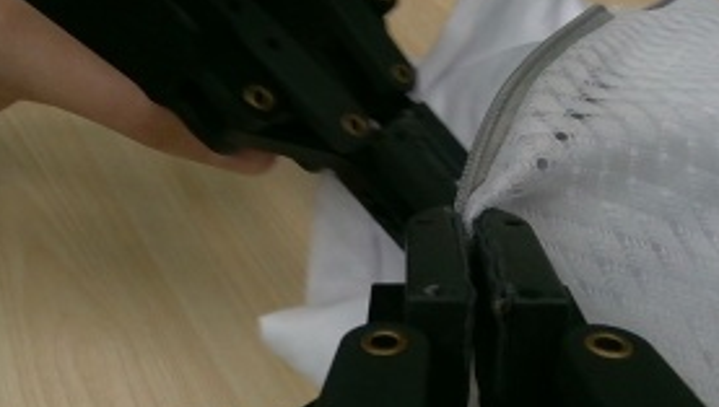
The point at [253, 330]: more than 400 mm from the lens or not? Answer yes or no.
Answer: No.
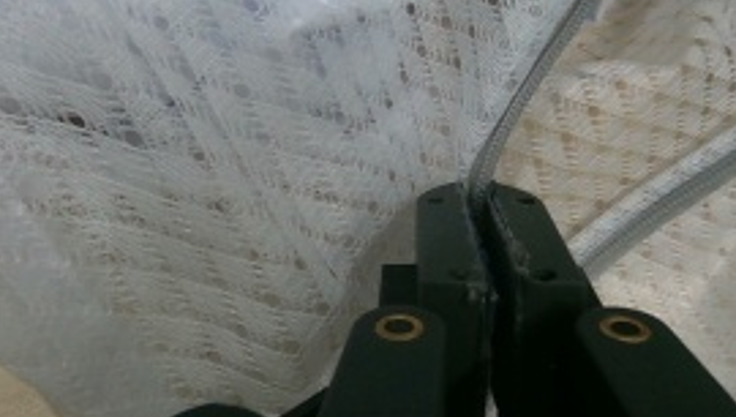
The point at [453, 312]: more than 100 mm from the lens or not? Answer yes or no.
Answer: No.
